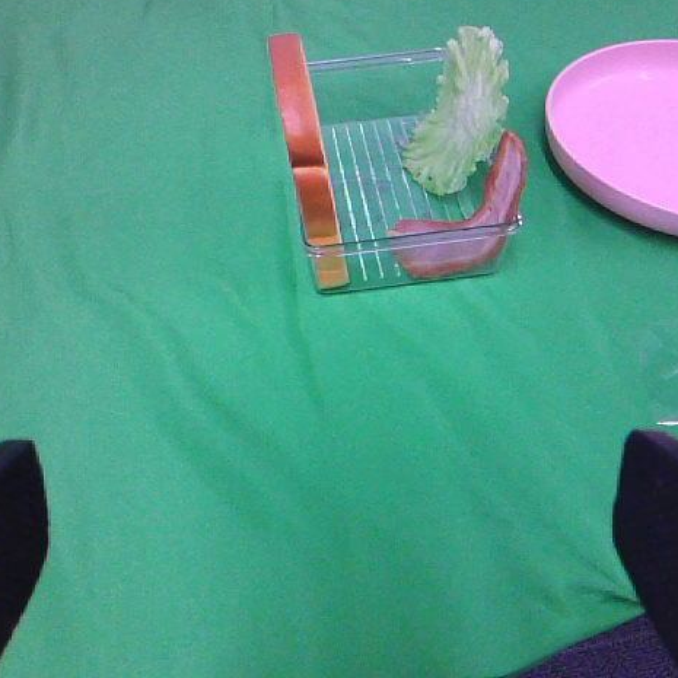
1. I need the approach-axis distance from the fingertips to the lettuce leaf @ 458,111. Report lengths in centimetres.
40
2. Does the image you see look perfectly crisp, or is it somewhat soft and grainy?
The image looks somewhat soft and grainy.
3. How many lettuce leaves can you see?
One
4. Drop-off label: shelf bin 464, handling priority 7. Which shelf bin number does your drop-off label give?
Bin 464
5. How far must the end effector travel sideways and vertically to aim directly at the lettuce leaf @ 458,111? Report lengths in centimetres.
9 to the right, 2 up
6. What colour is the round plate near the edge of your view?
Pink
